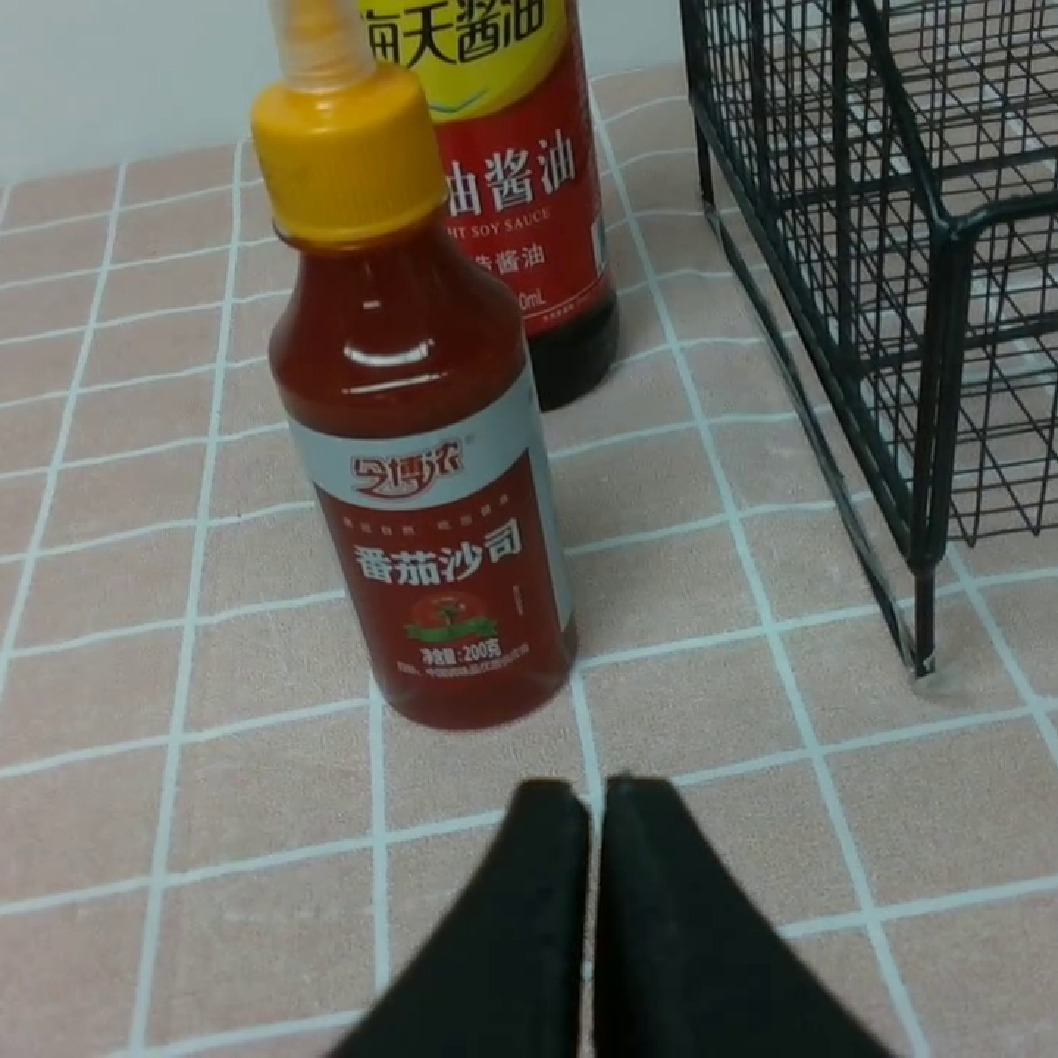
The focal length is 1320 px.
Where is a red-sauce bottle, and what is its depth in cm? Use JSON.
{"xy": [400, 343], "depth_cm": 24.2}
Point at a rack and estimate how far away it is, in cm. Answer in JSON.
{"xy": [1039, 134], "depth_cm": 46.2}
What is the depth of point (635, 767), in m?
0.29
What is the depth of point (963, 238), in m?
0.22
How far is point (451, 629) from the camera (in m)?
0.28
